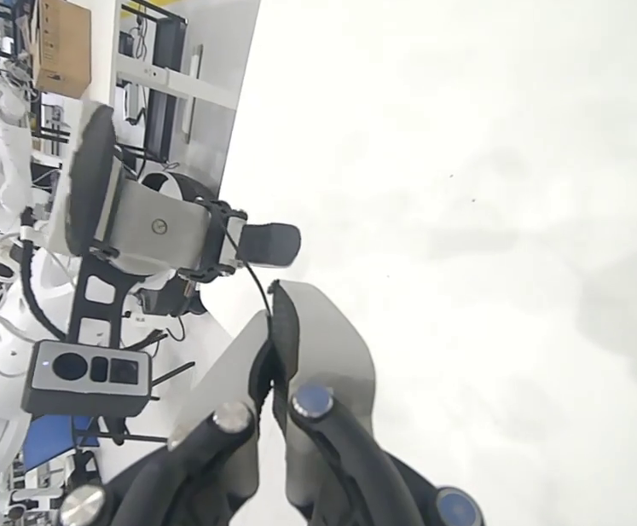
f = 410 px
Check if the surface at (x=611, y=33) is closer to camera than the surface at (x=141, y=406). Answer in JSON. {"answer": false}
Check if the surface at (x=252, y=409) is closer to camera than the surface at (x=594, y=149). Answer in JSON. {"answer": true}
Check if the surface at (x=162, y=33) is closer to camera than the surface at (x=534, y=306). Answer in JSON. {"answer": false}
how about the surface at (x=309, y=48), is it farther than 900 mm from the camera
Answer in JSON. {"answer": false}
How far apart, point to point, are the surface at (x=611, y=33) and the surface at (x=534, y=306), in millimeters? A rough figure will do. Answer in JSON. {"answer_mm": 159}
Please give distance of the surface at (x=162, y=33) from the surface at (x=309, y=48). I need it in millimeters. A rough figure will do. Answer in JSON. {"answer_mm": 2322}
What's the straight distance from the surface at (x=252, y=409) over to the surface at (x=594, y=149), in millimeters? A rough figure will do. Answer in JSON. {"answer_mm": 262}
